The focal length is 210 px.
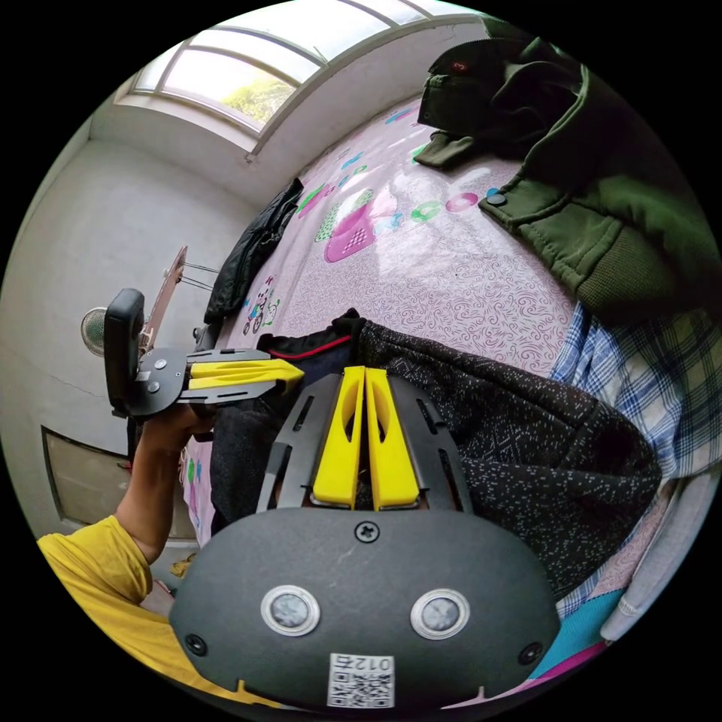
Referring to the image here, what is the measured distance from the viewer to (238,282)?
1.797ft

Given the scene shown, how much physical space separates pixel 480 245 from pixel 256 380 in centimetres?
21.8

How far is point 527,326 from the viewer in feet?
0.346

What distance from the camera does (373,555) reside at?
0.126ft

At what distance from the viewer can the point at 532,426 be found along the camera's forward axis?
0.076 meters

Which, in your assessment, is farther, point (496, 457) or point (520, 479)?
point (496, 457)

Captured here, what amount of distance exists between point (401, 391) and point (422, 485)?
46 millimetres

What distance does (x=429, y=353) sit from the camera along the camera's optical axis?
0.450 ft

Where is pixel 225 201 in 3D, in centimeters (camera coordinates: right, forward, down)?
(-114.4, 123.8, -141.2)

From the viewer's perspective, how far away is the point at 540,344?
0.098m

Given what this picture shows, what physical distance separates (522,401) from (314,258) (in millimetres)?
350

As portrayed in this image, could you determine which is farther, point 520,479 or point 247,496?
point 247,496

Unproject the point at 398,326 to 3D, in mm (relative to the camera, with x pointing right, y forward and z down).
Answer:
(33, 174, -36)

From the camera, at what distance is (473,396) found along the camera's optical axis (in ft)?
0.344

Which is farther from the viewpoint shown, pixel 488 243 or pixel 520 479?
pixel 488 243

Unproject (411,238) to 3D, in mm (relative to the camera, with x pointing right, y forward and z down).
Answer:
(55, 195, -136)

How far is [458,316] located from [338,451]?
4.90 inches

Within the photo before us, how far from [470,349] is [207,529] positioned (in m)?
0.706

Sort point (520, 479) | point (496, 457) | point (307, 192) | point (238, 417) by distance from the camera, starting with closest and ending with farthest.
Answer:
1. point (520, 479)
2. point (496, 457)
3. point (238, 417)
4. point (307, 192)

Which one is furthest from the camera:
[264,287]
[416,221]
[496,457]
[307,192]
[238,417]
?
[307,192]

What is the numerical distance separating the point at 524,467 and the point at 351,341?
0.142 metres

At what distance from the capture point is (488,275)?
0.430 ft

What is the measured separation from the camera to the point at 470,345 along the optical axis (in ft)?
0.423
